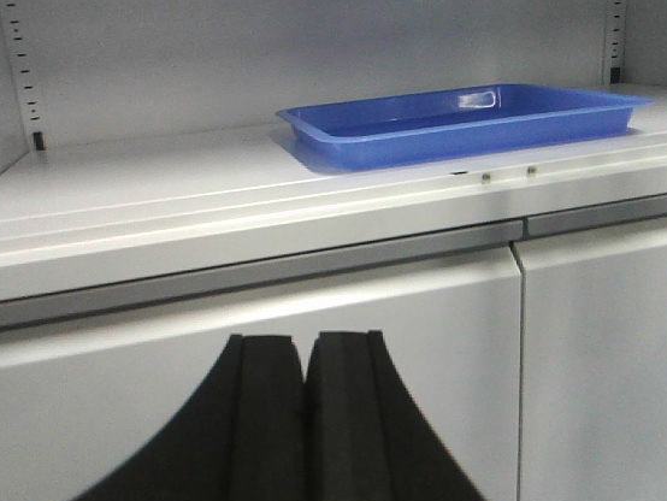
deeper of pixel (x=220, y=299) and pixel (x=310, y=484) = pixel (x=220, y=299)
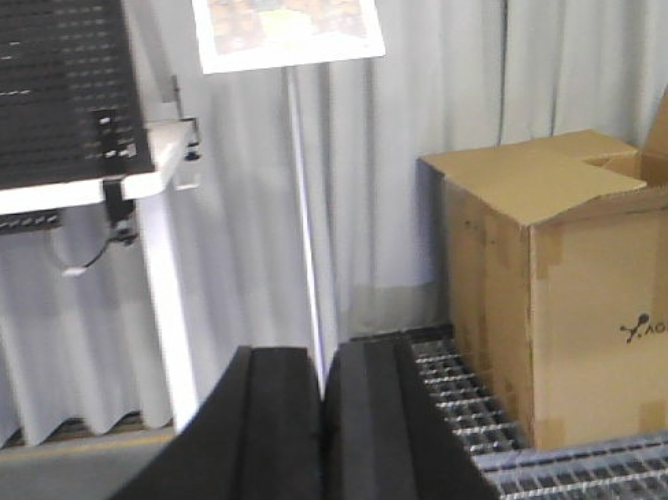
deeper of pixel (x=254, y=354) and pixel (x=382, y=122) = pixel (x=382, y=122)
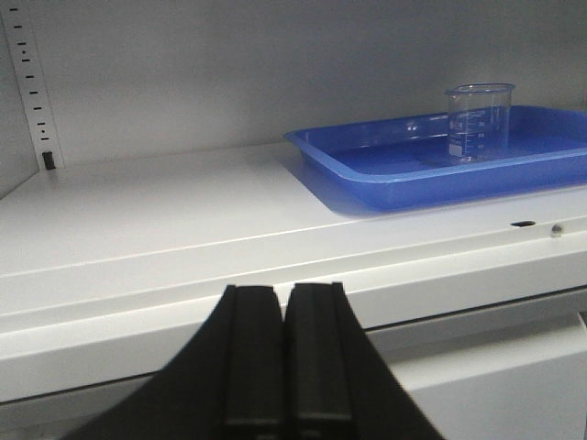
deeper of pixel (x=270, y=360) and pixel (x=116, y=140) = pixel (x=116, y=140)
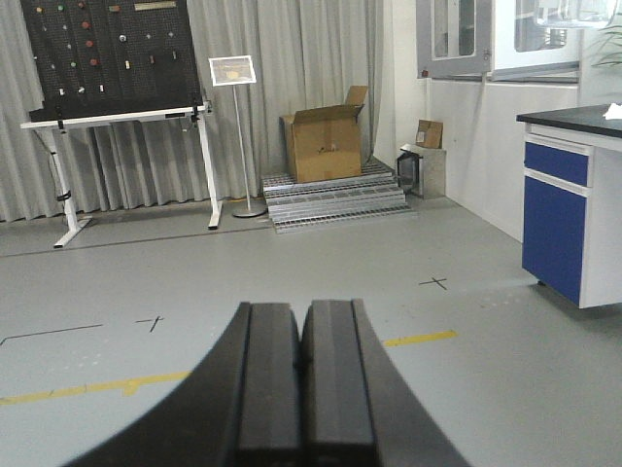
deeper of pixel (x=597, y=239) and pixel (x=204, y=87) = pixel (x=204, y=87)
